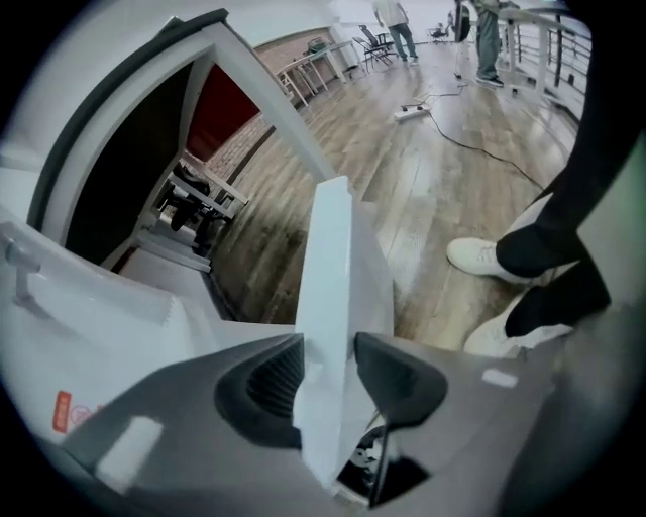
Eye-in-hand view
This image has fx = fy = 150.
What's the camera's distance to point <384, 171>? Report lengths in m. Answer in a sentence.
Point <384, 171> sits 0.621m from the camera.

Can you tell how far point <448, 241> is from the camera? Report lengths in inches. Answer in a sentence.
In this image, the depth of point <448, 241> is roughly 15.7in.

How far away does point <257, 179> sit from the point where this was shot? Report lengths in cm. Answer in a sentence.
Along the camera's viewing axis, point <257, 179> is 135.0cm out.

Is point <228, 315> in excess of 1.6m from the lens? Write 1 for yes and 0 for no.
0

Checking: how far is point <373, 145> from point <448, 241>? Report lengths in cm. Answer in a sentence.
The 3D distance between point <373, 145> and point <448, 241> comes to 67.7cm.

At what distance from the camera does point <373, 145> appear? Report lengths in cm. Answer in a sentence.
From where the picture was taken, point <373, 145> is about 72.4cm away.

